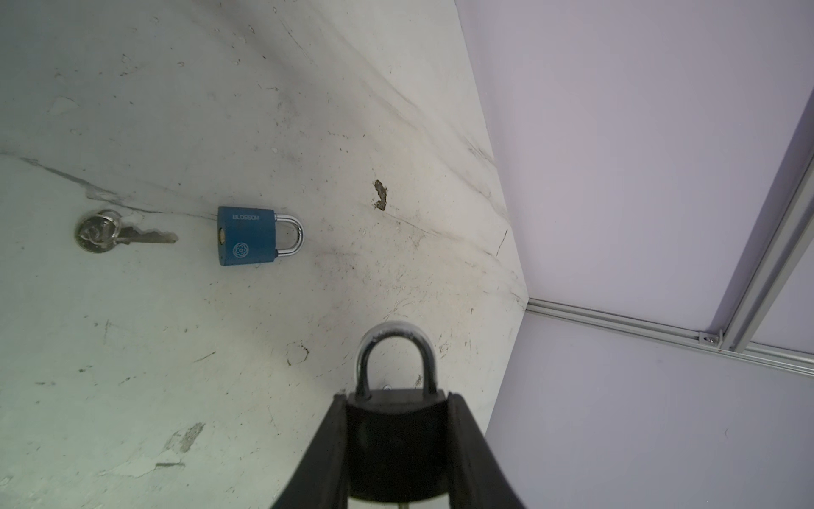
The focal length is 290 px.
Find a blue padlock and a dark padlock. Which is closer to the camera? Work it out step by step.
Blue padlock: pixel (247, 227), depth ~ 19.9 cm
Dark padlock: pixel (397, 419), depth ~ 8.4 cm
Compare the depths: 8.4 < 19.9
Answer: dark padlock
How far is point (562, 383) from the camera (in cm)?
69.2
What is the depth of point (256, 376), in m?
0.228
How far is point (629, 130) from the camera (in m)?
0.419
